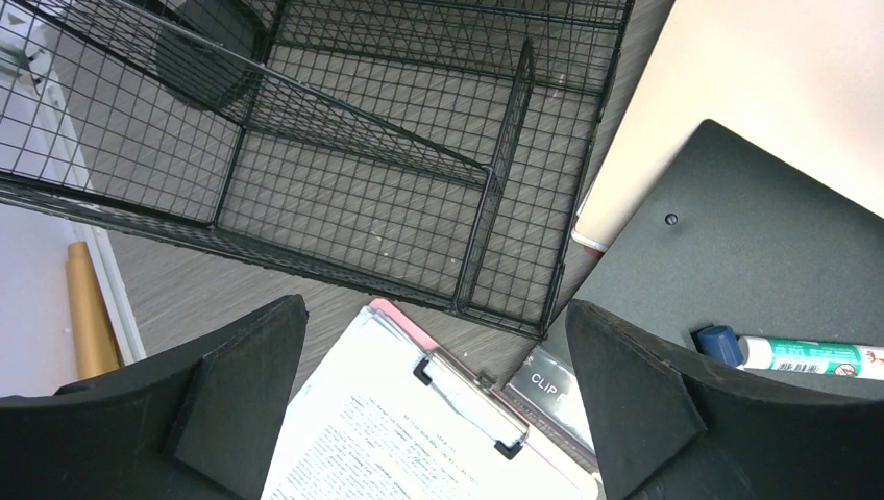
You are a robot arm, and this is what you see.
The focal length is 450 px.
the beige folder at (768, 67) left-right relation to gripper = Right.
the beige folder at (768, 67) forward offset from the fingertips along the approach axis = 0.213 m.
